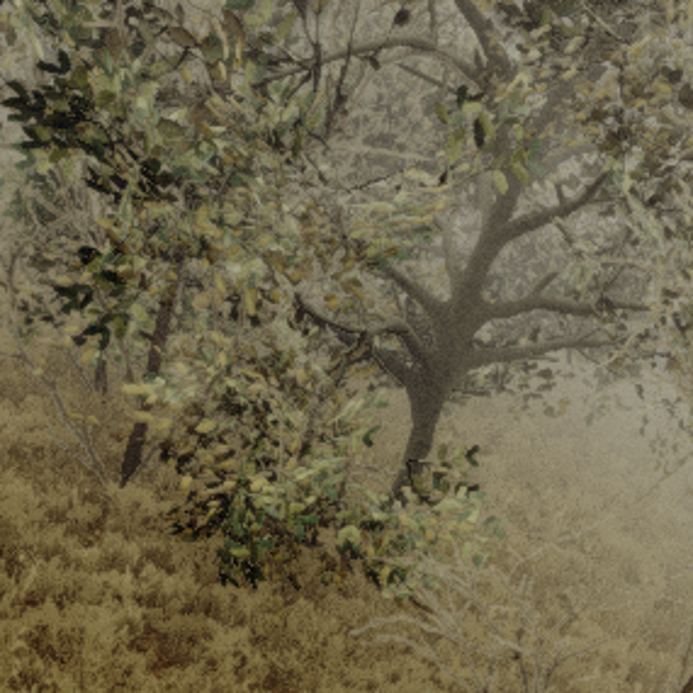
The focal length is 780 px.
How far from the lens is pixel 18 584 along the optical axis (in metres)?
6.38

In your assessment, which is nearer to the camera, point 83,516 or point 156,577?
point 156,577

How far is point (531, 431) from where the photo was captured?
1642 centimetres

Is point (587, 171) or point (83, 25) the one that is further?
point (587, 171)

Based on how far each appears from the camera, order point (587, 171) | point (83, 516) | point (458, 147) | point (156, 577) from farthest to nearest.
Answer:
point (587, 171), point (83, 516), point (156, 577), point (458, 147)

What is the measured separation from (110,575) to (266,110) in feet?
13.0

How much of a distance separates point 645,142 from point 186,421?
4.19 m

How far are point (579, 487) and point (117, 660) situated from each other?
390 inches

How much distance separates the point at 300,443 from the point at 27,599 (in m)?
3.02

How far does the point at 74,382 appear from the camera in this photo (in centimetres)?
1112

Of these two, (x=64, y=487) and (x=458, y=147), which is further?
(x=64, y=487)

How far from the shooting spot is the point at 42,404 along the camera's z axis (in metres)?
9.65

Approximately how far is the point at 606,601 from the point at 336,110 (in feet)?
21.7

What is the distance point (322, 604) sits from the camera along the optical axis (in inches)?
300

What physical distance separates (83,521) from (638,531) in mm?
9429

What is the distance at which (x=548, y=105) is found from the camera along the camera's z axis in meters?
8.17

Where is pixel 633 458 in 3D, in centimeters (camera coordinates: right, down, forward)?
(665, 261, 1731)

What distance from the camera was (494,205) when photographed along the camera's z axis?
8518mm

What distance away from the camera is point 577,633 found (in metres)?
8.70

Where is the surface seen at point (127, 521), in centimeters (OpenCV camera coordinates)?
(-216, 179, 780)

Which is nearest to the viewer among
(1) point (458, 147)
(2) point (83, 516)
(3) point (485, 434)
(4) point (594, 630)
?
(1) point (458, 147)

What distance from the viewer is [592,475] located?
14.5 meters

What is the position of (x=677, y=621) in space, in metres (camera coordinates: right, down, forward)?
(4.26, 3.51, 9.14)
